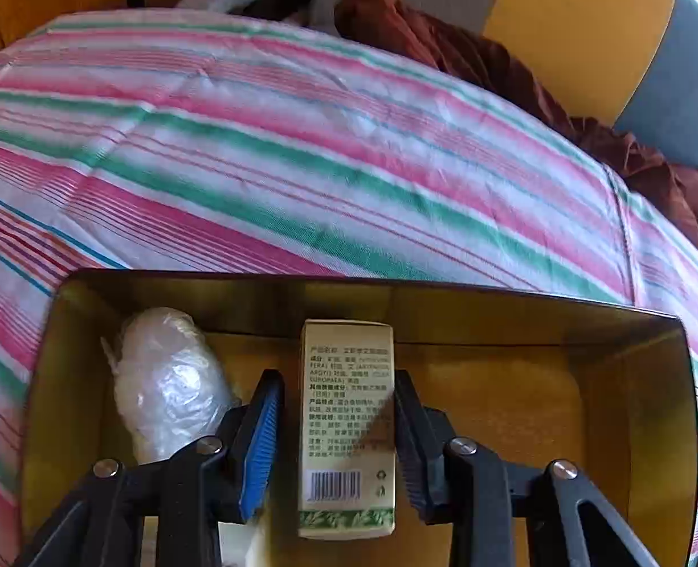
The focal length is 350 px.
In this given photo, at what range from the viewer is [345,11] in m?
0.272

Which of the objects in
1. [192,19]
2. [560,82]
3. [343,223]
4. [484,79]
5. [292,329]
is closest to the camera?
[292,329]

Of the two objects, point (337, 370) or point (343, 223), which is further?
point (343, 223)

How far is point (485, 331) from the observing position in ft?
0.432

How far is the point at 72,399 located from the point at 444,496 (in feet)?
0.378

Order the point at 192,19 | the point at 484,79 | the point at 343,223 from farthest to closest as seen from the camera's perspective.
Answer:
the point at 484,79
the point at 192,19
the point at 343,223

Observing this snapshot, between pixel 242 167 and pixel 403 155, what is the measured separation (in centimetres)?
9.1

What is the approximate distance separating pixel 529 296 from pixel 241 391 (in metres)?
0.108

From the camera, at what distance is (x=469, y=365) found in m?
0.144

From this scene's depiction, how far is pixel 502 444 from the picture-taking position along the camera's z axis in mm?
131

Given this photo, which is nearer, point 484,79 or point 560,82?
point 484,79

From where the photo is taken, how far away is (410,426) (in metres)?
0.088

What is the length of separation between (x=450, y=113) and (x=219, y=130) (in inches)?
6.14

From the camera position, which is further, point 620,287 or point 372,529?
point 620,287

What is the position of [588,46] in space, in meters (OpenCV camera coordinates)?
(0.510, -0.495, 0.473)

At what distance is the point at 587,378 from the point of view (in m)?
0.151

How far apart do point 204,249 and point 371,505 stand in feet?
0.406

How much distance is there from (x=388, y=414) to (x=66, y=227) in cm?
18.0

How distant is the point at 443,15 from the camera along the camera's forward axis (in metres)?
0.545

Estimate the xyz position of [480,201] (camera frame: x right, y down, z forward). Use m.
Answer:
(0.075, -0.047, 0.187)

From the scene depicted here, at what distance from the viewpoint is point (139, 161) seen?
0.163 metres

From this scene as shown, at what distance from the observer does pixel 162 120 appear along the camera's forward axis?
7.02 inches

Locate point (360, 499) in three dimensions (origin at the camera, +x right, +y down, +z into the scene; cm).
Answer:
(0.4, 6.4, 8.9)
